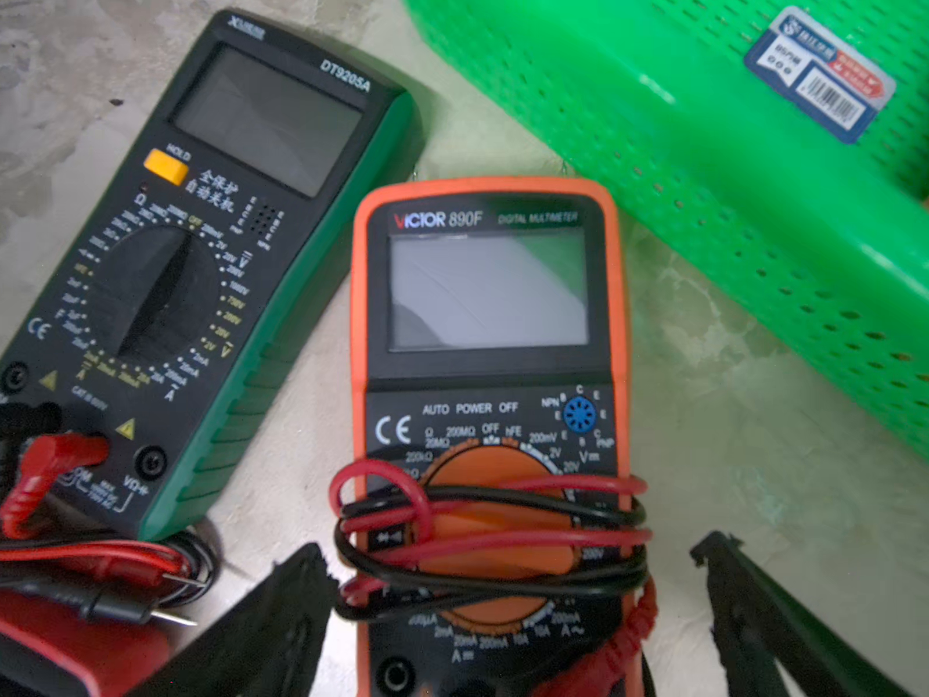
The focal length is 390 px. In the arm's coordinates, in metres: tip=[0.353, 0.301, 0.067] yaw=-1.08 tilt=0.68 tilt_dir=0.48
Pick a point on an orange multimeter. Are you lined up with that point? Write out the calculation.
Orange multimeter: pixel (489, 422)
Where the gripper would land if lowered straight down: (518, 564)
Error right in the picture ≈ -0.007 m
Error up in the picture ≈ 0.033 m
Picture right, in the arm's axes = (cos(yaw), sin(yaw)) = (cos(-1.08), sin(-1.08)) = (0.471, -0.882)
Picture up, in the arm's axes = (-sin(yaw), cos(yaw)) = (0.882, 0.471)
Move = error right × picture right + error up × picture up = -0.007 × (0.471, -0.882) + 0.033 × (0.882, 0.471) = (0.026, 0.022) m
New position = tip + move = (0.353, 0.301) + (0.026, 0.022) = (0.379, 0.323) m
Distance to move = √(0.026² + 0.022²) = 0.034 m
Lined up (within 0.02 m)? 0.034 ≥ 0.02, so no
